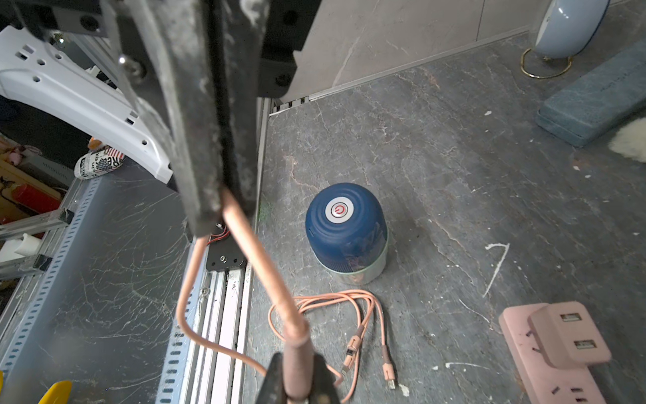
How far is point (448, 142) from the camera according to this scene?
423 millimetres

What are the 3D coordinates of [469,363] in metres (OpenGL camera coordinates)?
(0.147, -0.153, -0.280)

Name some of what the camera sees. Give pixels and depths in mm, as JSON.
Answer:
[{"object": "plug", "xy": [298, 346], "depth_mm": 68}]

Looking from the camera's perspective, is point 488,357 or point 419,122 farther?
point 419,122

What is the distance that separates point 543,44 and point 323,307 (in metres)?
0.448

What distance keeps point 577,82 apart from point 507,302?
0.284 meters

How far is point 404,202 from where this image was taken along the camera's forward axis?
0.390 metres

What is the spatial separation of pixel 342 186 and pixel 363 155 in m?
0.176

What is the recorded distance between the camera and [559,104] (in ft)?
1.201

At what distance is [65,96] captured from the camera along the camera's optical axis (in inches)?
10.73

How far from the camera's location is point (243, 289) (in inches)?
15.36

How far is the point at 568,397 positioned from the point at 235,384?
33.1 cm

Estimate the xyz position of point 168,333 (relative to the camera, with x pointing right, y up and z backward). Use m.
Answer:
(-0.232, -0.184, -0.378)

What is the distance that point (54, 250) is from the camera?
544 millimetres

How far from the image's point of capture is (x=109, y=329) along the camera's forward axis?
409mm

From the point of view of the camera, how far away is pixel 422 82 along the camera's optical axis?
1.643ft

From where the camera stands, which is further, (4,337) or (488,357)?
(4,337)
